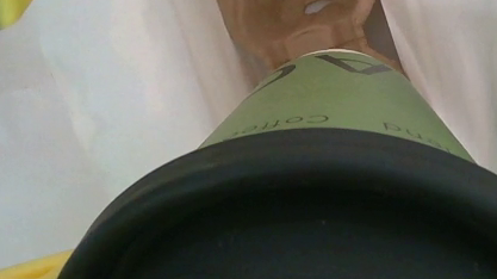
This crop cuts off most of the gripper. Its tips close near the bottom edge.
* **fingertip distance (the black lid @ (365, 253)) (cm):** 3.9
